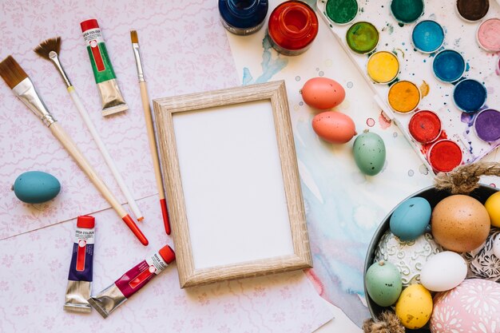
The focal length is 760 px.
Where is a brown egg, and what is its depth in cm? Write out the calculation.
Pixel: (460, 223)
Edge pixels: (432, 213), (487, 232)
Span in the image = sqrt((487 - 432)**2 + (232 - 213)**2) = 58 px
Real span ~ 4.6 cm
Distance from the camera = focal length * real span / span in the image = 760 * 4.6 / 58 = 60.3 cm
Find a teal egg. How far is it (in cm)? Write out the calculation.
Pixel: (36, 187)
Edge pixels: (13, 188), (60, 186)
Span in the image = sqrt((60 - 13)**2 + (188 - 186)**2) = 47 px
Real span ~ 4.2 cm
Distance from the camera = focal length * real span / span in the image = 760 * 4.2 / 47 = 67.9 cm
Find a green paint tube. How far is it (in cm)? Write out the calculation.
Pixel: (102, 69)
Edge pixels: (87, 20), (116, 112)
Span in the image = sqrt((116 - 87)**2 + (112 - 20)**2) = 96 px
Real span ~ 8.8 cm
Distance from the camera = focal length * real span / span in the image = 760 * 8.8 / 96 = 69.7 cm
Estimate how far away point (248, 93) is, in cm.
66.9
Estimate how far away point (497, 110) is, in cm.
68.5
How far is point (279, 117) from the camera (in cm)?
67.1
